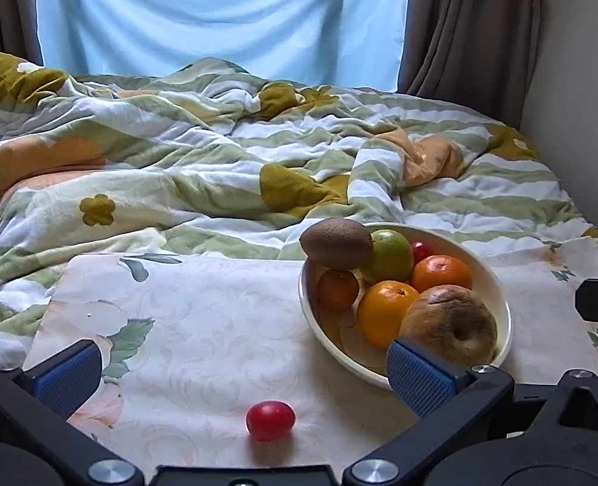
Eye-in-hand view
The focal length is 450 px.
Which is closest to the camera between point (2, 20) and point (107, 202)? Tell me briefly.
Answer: Point (107, 202), by the look of it.
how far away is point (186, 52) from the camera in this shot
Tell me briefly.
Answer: It's roughly 139.2 centimetres from the lens.
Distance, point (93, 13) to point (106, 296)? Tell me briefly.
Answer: That's roughly 132.5 centimetres.
